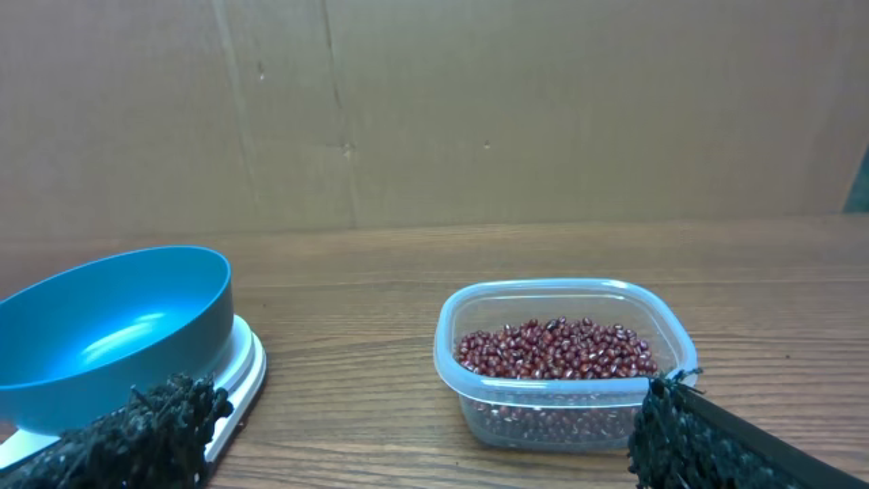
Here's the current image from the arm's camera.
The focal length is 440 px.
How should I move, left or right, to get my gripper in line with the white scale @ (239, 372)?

Left.

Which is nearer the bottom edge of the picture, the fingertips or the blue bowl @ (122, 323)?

The fingertips.

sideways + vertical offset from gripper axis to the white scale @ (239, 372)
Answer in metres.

Left: 0.148 m, down: 0.160 m.

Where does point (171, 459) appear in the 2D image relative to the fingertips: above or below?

Below.

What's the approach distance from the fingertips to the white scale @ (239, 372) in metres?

About 0.192 m.

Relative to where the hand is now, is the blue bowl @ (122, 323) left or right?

Left.

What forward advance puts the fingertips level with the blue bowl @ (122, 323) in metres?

About 0.239 m.

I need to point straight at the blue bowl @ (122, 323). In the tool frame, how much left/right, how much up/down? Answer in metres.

Left: 0.266 m, down: 0.149 m.

